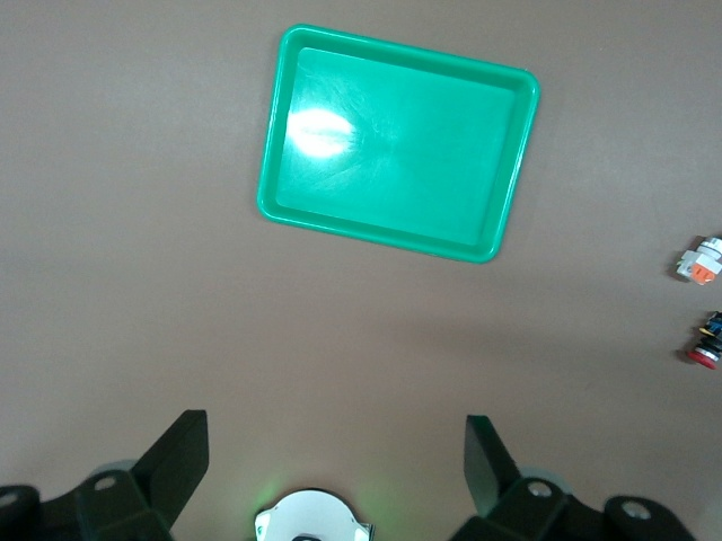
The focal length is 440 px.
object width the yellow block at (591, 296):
Not visible.
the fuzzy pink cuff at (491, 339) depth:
No fuzzy pink cuff in this image.
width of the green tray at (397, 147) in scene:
13.3 inches.
